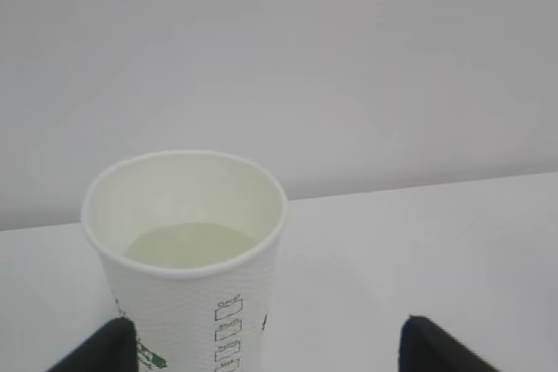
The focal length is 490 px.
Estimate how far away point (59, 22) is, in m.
0.32
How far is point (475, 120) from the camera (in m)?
0.43
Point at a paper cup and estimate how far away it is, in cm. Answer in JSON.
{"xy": [186, 286], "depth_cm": 16.8}
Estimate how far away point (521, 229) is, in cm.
38.2
